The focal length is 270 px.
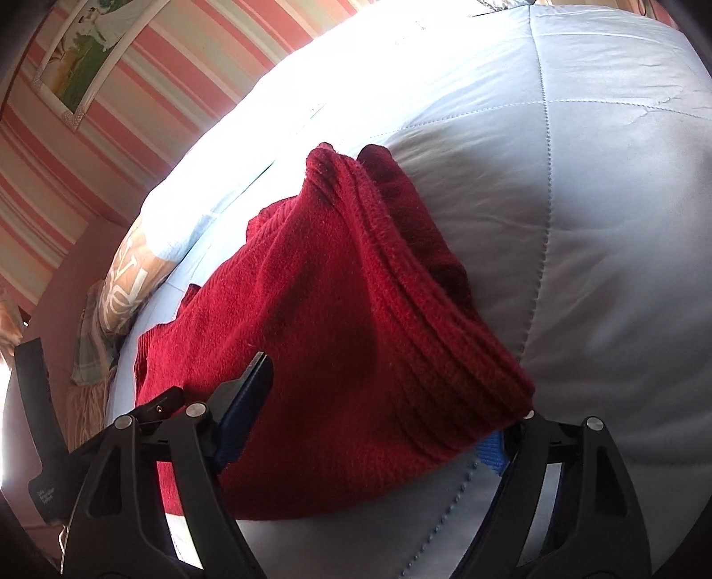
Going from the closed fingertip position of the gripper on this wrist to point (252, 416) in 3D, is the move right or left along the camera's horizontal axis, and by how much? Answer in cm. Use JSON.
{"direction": "left", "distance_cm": 3.9}

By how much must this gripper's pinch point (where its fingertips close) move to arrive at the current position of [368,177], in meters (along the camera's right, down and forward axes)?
(0.006, -0.095, 0.013)

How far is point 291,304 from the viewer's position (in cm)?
14.3

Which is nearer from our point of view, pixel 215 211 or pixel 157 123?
pixel 215 211

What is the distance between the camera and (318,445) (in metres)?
0.106

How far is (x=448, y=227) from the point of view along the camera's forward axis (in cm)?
15.0

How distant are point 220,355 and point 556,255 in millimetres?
203

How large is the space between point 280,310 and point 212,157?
0.511 metres

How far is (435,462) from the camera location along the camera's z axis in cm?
8.0

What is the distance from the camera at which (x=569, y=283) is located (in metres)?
0.092

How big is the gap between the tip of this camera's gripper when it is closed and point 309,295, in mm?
42

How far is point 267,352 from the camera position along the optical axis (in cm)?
13.9

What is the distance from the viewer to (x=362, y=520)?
88 millimetres

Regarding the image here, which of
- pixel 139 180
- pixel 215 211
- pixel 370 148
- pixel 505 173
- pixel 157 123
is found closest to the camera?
pixel 505 173

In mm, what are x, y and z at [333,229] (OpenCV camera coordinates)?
(-13, -31, 149)

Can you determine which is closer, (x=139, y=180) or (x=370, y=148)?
(x=370, y=148)

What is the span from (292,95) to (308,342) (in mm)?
503

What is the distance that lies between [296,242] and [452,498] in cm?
15.2

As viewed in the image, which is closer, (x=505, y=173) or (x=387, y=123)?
(x=505, y=173)

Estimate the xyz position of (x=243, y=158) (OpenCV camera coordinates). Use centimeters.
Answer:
(-22.8, -25.5, 47.9)

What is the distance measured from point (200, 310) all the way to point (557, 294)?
0.263m

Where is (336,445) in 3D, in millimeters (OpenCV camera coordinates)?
(-8, 68, 102)

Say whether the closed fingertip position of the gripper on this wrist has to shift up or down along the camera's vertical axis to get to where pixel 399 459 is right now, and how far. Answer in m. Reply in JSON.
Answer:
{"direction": "down", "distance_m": 0.028}

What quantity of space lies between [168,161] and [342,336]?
1652 millimetres

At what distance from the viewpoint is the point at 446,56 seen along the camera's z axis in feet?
0.965

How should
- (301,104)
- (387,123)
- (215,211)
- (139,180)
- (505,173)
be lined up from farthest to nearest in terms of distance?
(139,180) > (215,211) > (301,104) > (387,123) > (505,173)

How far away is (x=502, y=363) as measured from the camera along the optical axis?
0.244 ft
